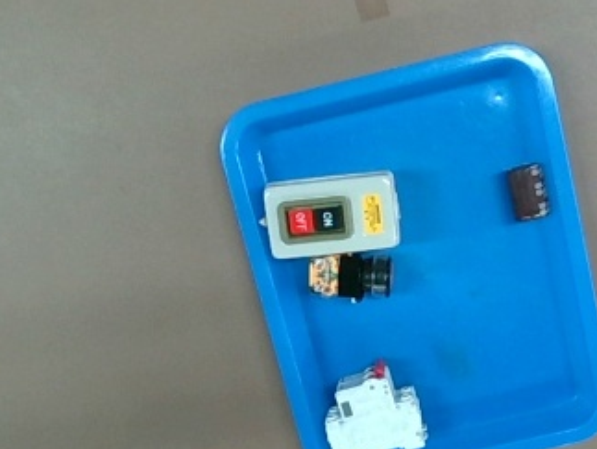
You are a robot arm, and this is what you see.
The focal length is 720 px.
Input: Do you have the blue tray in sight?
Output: yes
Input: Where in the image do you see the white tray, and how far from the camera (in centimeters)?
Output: I don't see any white tray in this image.
